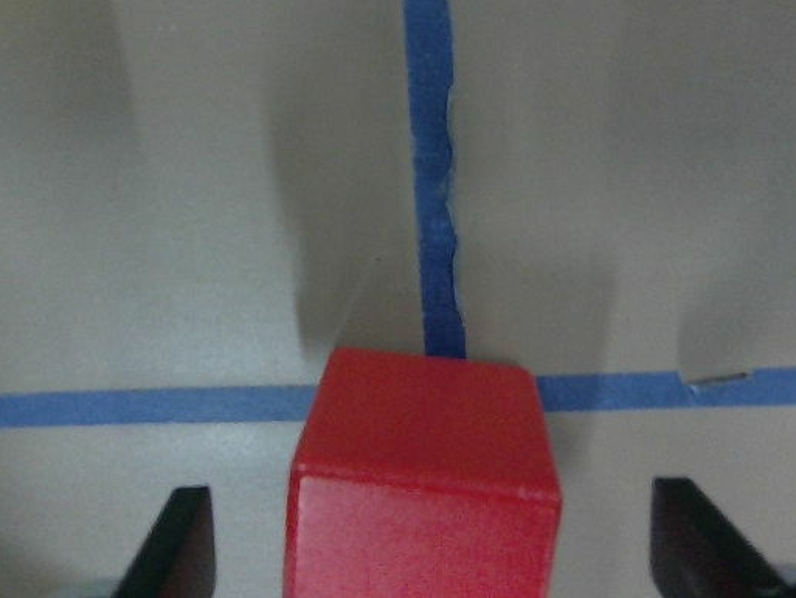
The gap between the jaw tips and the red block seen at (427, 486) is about 3.4 centimeters.
